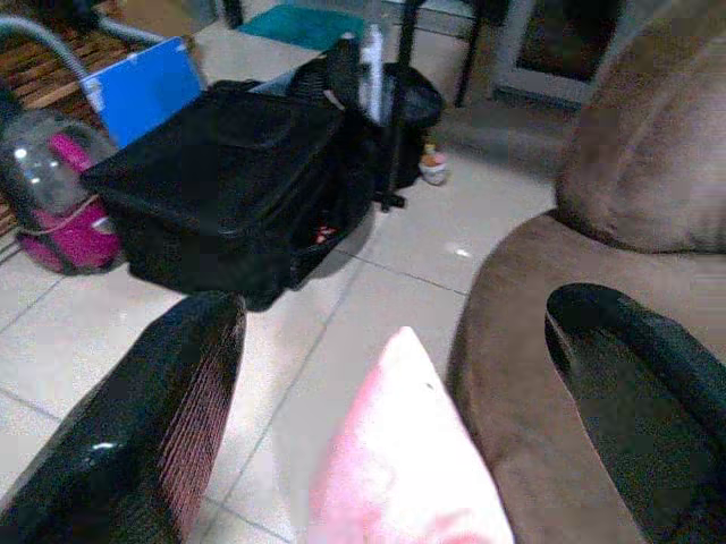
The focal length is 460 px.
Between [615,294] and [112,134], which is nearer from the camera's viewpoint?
[615,294]

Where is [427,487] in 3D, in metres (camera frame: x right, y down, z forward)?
(0.058, 0.201, 0.415)

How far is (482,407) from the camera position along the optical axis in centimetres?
45.9

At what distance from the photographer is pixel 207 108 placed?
1.062m

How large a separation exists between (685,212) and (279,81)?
85.4cm

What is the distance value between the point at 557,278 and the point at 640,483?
0.493 m

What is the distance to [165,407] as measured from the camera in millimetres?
61

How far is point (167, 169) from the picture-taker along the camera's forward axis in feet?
2.940

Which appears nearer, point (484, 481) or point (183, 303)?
point (183, 303)

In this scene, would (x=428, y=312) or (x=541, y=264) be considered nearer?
(x=541, y=264)

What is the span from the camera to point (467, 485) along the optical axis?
0.415 meters

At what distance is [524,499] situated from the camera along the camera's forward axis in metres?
0.397

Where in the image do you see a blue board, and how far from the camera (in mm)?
[141, 85], 1050 mm

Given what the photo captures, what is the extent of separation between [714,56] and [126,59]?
3.520 ft

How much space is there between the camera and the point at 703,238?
569mm

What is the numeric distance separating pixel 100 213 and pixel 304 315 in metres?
0.467

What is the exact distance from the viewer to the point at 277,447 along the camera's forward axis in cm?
78.4

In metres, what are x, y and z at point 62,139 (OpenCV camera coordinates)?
(-0.585, -0.249, 0.885)
